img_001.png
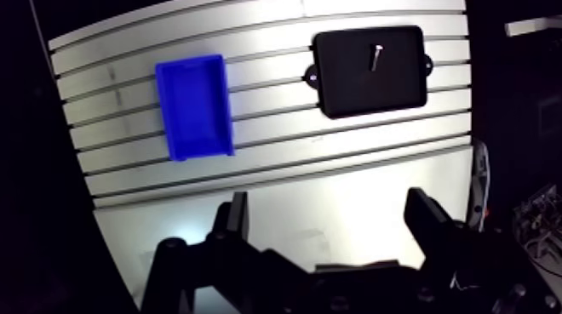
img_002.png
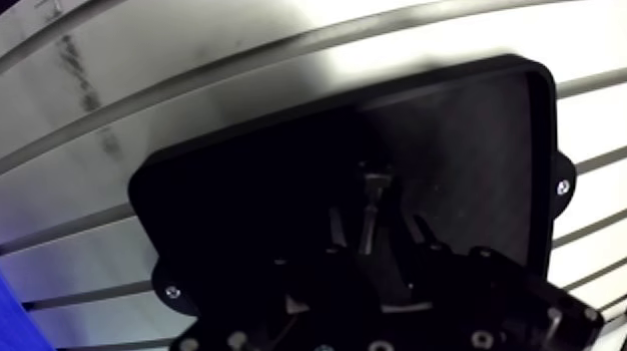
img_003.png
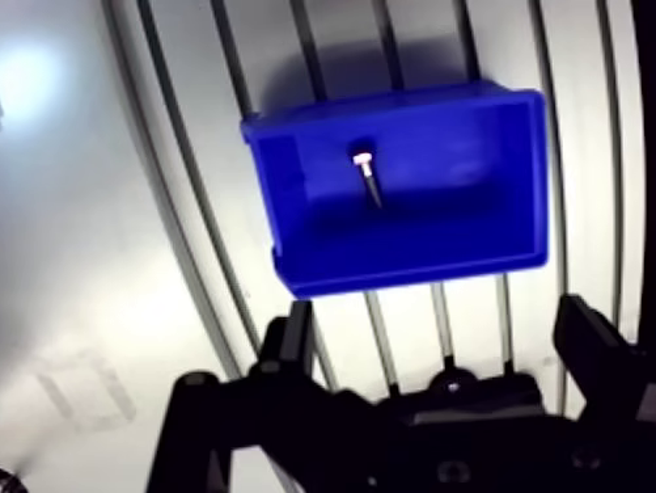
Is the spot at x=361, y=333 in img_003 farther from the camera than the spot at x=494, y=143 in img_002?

yes

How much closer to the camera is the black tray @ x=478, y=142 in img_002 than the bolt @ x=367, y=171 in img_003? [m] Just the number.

0.152

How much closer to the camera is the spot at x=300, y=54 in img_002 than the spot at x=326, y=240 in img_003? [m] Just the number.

0.178

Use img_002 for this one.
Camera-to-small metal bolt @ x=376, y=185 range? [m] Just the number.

0.163

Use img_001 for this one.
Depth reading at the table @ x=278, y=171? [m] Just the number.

0.598

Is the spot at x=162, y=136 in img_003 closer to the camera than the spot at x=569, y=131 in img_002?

no

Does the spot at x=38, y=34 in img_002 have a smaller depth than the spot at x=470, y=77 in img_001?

yes

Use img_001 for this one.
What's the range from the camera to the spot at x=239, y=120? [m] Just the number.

0.561

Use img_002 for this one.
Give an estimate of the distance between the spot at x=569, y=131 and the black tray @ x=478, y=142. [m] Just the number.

0.062

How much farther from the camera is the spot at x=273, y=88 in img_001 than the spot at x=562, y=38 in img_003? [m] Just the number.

0.260

